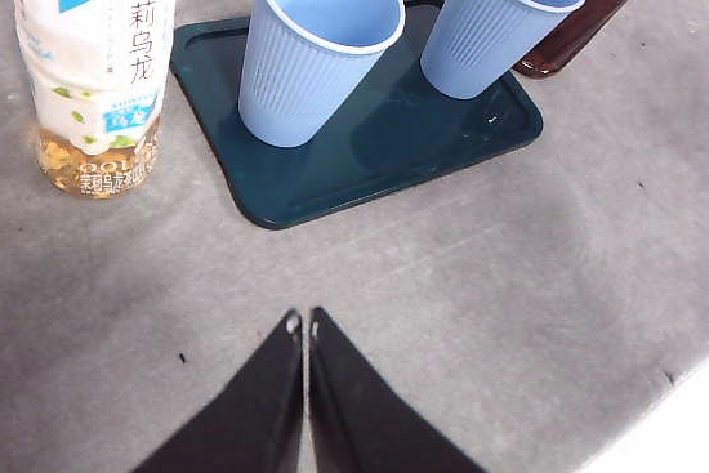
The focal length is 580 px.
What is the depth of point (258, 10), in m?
0.303
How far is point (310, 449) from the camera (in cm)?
29.7
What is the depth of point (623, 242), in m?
0.439
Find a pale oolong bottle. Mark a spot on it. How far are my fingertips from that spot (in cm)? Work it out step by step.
Where the fingertips would meet: at (311, 327), depth: about 12.3 cm
Pale oolong bottle: at (96, 31), depth: about 21.7 cm
Forward = object depth - fingertip depth = 21.7 - 12.3 = 9.4 cm
Right of the fingertips: about -7.9 cm
Down from the fingertips: about -8.7 cm
Straight-line distance = sqrt(forward^2 + right^2 + down^2) = sqrt(9.4^2 + (-7.9)^2 + (-8.7)^2) = 15.0 cm
